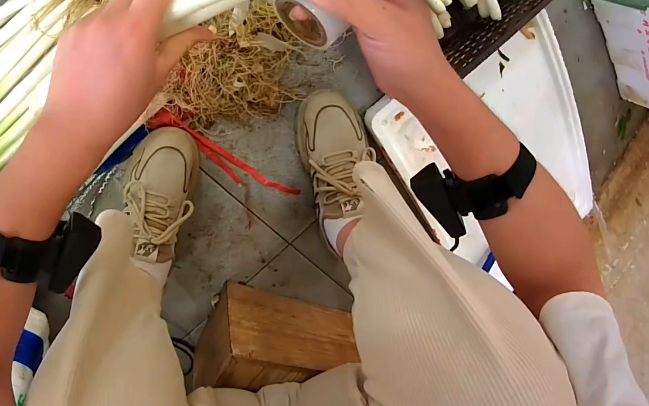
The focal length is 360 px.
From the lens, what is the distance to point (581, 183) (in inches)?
30.98

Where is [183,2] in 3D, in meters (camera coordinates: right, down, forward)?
(-0.086, -0.130, 0.193)

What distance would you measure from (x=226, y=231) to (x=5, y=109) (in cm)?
41.2

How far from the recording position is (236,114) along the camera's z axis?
1.667 feet

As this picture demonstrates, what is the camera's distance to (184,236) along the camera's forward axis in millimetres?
584

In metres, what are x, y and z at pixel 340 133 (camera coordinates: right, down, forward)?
(0.024, -0.102, 0.527)

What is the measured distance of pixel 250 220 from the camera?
0.60 metres

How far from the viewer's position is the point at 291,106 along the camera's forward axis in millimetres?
547

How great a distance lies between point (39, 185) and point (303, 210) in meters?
0.46

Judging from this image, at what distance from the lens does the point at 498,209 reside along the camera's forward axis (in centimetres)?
27.6

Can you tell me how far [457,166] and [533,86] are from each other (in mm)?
516

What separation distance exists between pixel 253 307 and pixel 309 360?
136 millimetres

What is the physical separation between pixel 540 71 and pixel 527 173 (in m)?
0.52

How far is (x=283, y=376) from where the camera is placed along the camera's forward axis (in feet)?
1.69

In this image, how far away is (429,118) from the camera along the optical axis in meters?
0.27

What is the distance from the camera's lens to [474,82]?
1.952 ft

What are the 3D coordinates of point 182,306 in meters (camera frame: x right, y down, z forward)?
(-0.266, 0.197, 0.629)
